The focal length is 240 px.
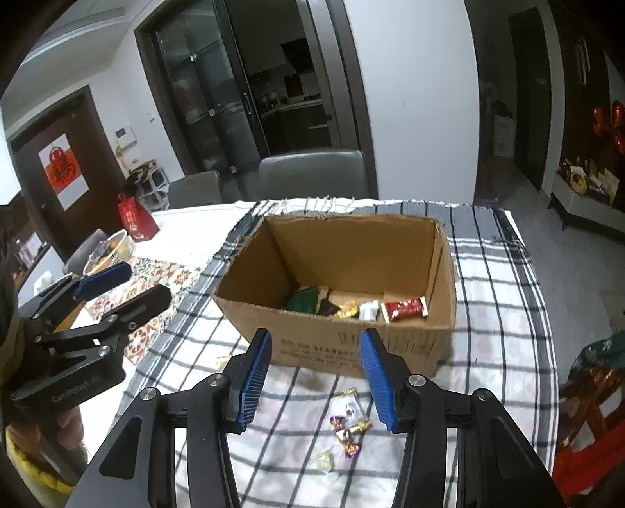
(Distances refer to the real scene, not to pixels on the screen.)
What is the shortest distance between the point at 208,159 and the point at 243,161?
1.166 ft

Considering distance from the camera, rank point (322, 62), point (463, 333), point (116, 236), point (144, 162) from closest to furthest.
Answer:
1. point (463, 333)
2. point (116, 236)
3. point (322, 62)
4. point (144, 162)

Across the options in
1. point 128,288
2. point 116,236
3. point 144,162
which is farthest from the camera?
point 144,162

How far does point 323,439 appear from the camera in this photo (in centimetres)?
24.1

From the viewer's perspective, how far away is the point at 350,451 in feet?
0.71

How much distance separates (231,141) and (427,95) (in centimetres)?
138.2

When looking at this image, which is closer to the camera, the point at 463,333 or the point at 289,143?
the point at 463,333

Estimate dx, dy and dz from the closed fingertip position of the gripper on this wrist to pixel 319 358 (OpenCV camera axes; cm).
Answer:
(0.3, 6.6, 13.4)

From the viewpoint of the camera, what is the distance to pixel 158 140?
154.7 centimetres

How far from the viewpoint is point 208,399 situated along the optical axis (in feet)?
0.21

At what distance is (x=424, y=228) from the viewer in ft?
0.86

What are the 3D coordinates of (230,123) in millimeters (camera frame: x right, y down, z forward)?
(-622, -1053, 1435)

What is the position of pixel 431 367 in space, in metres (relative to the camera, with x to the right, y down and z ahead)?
(0.116, 0.099, 0.208)

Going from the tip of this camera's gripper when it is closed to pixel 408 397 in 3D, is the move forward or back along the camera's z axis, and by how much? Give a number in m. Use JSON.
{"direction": "back", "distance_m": 0.060}

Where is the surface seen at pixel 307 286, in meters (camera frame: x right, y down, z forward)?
(-0.015, 0.030, 0.411)

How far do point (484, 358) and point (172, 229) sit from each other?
967 millimetres

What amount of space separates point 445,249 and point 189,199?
97.6 cm

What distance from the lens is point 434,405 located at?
0.202 ft

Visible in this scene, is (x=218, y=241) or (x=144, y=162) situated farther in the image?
(x=144, y=162)

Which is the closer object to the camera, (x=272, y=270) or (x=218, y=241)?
(x=272, y=270)

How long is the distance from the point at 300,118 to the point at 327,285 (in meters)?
3.34

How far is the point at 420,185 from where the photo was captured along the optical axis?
1.25 meters

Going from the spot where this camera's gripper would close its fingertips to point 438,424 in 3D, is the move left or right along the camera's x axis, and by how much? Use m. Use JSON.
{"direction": "right", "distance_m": 0.035}

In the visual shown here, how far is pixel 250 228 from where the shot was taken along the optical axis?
0.62 meters

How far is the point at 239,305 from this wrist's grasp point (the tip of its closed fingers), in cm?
11.9

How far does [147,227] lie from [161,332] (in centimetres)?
55.6

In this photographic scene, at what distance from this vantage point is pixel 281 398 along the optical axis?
29.2 cm
